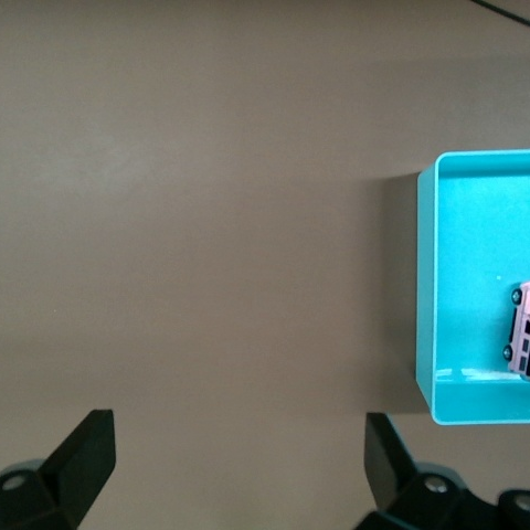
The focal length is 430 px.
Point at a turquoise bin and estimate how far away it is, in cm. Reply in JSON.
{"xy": [508, 218], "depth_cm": 57.9}
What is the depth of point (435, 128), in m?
0.57
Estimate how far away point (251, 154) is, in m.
0.58
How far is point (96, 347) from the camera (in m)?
0.63
